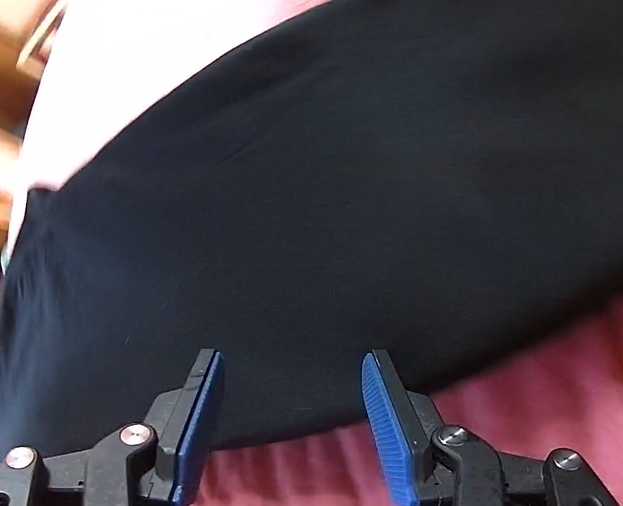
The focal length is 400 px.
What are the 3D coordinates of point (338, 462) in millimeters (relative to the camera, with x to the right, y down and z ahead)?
(11, 79, 137)

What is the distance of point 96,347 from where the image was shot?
0.212 m

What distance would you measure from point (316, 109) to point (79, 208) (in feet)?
0.630

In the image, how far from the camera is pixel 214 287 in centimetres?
17.5

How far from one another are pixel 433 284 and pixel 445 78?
0.081m

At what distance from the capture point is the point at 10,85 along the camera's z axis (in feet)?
5.319

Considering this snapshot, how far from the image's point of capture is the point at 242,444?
0.150 meters

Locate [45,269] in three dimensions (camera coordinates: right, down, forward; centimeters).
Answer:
(-22.0, 1.4, 27.8)

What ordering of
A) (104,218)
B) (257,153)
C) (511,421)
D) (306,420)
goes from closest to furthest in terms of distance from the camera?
(511,421), (306,420), (257,153), (104,218)

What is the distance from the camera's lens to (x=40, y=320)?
264mm

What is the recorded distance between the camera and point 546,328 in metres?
0.110

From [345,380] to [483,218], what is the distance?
0.073m

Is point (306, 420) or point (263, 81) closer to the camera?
point (306, 420)

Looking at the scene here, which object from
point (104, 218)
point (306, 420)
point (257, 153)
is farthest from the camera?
point (104, 218)

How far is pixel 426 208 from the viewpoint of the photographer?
134mm

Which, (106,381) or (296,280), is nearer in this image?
(296,280)

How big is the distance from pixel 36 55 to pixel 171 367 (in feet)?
6.310

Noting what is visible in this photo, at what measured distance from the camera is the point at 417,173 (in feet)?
0.454

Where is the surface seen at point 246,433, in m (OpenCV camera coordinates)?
(-0.026, 0.073, 0.148)

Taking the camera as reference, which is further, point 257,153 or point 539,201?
point 257,153

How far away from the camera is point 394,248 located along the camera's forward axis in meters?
0.137

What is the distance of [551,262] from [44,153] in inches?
20.05

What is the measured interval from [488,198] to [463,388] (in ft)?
0.210
